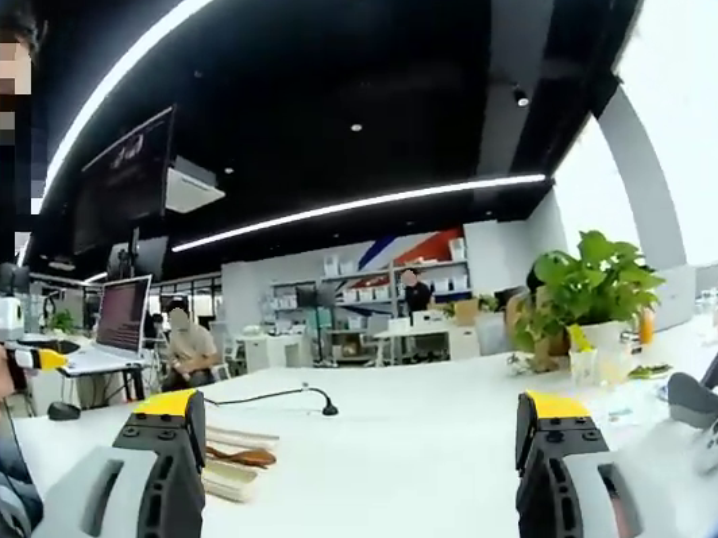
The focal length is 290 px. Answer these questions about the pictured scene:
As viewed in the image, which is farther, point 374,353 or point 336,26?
point 374,353

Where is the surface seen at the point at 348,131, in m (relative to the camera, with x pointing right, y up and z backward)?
(-0.105, 1.400, -2.669)

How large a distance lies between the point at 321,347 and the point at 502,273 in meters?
3.317

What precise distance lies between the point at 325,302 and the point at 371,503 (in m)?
3.801

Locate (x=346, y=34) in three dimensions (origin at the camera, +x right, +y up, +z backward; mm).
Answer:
(-94, 1649, -1504)

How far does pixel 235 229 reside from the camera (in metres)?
4.510

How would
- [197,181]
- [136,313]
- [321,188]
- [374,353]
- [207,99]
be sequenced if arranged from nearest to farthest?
1. [136,313]
2. [207,99]
3. [197,181]
4. [321,188]
5. [374,353]

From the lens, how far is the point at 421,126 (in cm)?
261.5

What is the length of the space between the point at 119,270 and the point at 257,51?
1.849 meters

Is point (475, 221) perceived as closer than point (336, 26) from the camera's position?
No

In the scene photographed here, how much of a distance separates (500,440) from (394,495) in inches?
7.83

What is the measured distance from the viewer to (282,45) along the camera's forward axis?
1.536 m

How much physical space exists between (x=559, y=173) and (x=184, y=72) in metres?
4.458

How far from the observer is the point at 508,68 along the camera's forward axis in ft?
5.527

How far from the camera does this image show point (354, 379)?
3.084 feet

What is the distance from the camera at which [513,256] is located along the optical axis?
457.4 centimetres

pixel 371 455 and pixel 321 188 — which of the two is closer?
pixel 371 455

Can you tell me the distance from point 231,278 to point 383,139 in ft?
14.005

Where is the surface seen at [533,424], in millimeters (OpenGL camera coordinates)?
(63, -56, -78)

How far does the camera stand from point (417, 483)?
0.280 metres

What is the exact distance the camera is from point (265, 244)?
18.227 ft

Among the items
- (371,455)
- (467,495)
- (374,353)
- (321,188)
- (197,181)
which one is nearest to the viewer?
(467,495)

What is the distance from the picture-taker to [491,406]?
50.1cm
